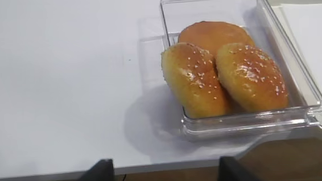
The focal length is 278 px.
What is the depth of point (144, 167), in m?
0.289
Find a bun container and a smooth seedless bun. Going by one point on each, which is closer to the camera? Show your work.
Bun container: pixel (248, 122), depth ≈ 26.0 cm
Smooth seedless bun: pixel (214, 35), depth ≈ 33.0 cm
Depths: 26.0 < 33.0
Closer to the camera: bun container
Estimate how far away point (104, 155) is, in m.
0.293
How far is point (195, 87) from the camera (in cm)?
25.2
